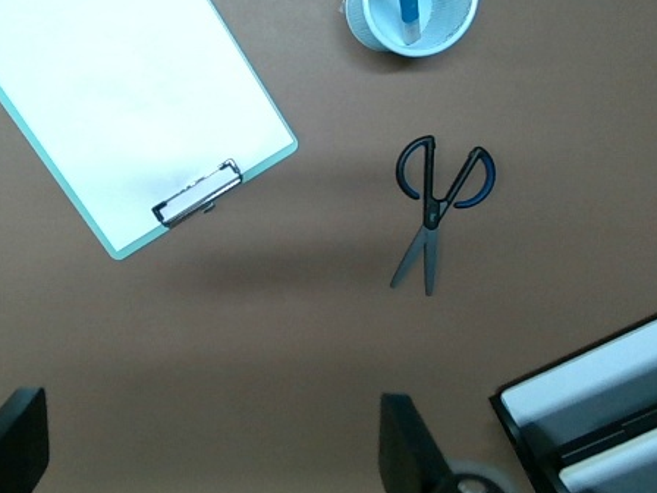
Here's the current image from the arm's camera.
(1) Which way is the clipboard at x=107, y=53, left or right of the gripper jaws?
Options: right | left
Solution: left
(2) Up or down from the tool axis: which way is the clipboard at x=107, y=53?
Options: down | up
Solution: up
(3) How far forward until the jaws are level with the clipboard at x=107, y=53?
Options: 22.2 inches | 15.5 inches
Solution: 15.5 inches
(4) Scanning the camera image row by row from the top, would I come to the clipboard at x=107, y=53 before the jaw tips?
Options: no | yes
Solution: yes
